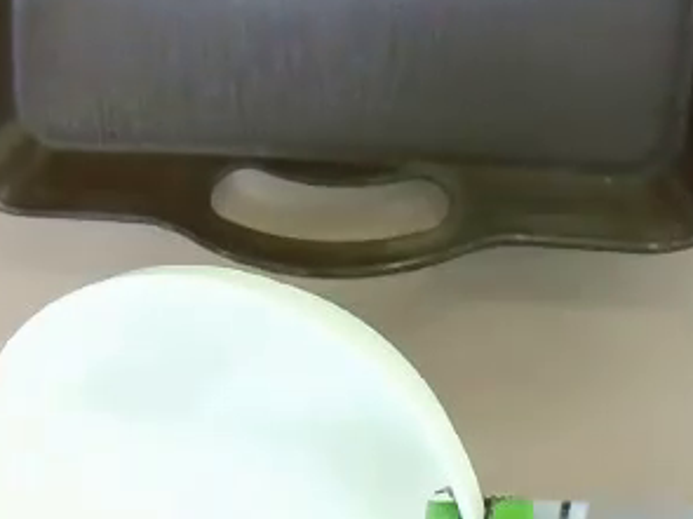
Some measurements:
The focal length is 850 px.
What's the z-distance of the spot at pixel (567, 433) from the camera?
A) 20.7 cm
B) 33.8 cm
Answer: B
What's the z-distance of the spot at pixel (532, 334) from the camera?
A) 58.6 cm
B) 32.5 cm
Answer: B
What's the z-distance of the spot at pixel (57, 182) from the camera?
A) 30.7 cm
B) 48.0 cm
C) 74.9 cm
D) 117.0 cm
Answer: A
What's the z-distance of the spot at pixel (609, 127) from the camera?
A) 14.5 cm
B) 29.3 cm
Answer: B
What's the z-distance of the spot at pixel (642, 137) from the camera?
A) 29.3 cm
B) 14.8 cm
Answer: A
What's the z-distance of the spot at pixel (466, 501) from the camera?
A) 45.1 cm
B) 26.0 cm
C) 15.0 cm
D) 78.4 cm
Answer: C
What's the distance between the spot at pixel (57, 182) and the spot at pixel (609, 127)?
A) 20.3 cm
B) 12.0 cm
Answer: A
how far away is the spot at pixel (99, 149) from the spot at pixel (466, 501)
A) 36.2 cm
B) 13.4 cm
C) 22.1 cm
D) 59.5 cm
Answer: C
